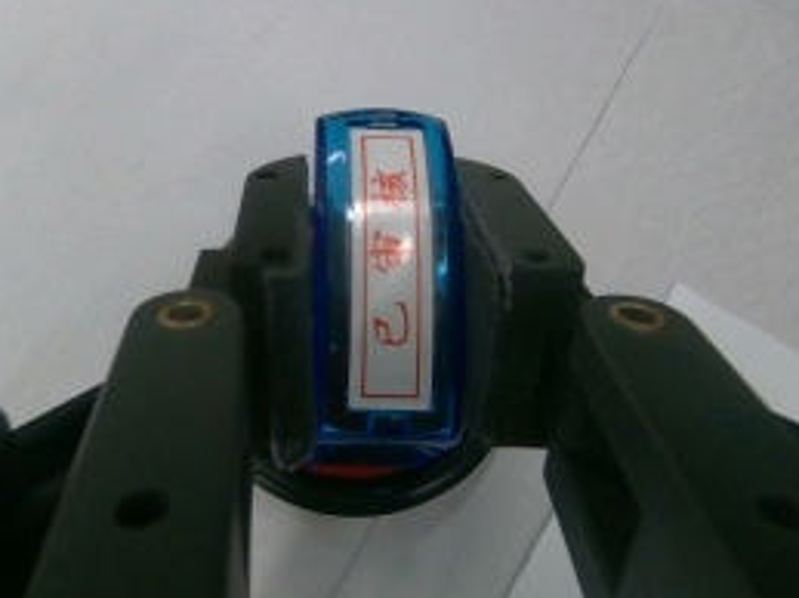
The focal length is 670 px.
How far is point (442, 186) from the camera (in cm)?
10.2
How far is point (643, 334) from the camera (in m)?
0.076
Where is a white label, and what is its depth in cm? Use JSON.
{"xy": [390, 257], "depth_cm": 9.8}
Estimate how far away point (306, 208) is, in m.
0.101
